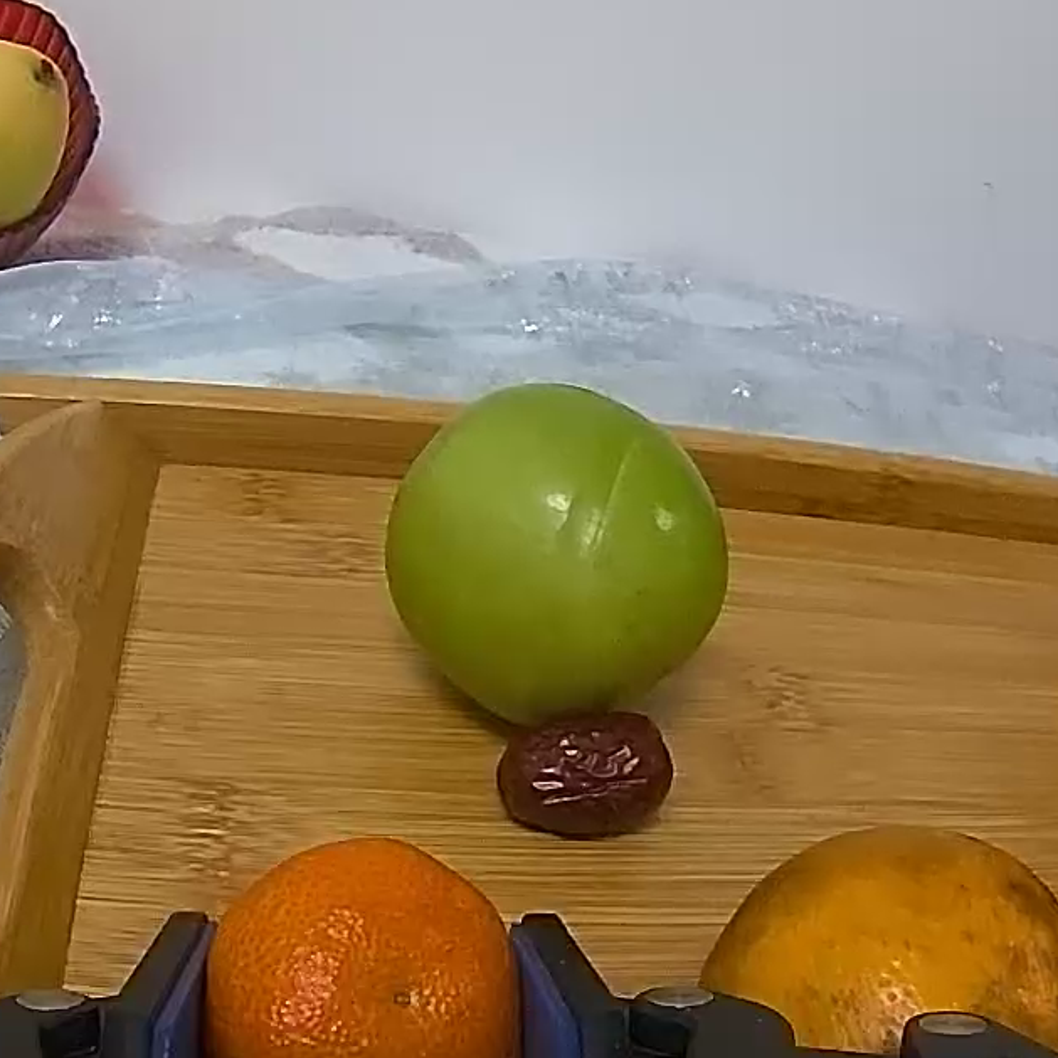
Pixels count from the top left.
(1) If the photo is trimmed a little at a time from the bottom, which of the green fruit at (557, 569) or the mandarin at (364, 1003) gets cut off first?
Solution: the mandarin
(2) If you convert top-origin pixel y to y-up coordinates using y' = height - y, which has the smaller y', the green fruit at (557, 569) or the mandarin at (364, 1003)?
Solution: the mandarin
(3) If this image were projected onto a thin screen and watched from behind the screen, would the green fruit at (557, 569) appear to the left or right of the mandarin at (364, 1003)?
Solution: left
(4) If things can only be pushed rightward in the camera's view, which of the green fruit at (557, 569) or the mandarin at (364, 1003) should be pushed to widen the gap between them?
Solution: the green fruit
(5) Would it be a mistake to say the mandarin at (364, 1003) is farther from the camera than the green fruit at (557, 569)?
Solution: yes
